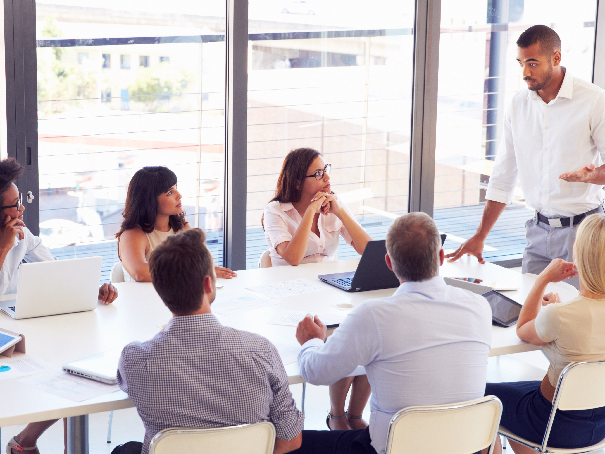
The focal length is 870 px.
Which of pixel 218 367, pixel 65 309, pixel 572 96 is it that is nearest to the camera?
pixel 218 367

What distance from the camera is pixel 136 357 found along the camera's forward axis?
208 cm

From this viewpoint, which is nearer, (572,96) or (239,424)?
(239,424)

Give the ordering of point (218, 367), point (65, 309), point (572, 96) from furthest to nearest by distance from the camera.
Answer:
point (572, 96) > point (65, 309) > point (218, 367)

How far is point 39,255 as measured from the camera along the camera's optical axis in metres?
3.23

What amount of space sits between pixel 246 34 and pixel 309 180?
1.00 metres

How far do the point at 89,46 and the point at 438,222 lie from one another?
7.57 ft

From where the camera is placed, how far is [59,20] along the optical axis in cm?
392

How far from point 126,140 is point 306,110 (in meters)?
0.98

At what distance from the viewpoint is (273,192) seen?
458 centimetres

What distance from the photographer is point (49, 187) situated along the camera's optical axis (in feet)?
13.4

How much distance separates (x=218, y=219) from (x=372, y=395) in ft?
7.52

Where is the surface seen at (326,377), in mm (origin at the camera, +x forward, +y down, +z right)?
(2347, 402, 63)

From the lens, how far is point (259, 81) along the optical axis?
4435 millimetres

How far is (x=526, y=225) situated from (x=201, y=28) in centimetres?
181

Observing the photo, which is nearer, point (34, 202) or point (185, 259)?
point (185, 259)

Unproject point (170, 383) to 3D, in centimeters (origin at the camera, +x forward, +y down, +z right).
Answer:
(206, 37, -31)

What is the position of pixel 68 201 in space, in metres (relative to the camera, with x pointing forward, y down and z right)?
(4.14, -0.12, -1.13)

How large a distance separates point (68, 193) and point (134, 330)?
1.63 m

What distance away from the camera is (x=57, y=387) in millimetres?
2240

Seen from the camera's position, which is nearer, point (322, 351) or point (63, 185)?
point (322, 351)

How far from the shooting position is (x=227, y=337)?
208cm

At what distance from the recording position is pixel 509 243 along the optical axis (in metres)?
5.51
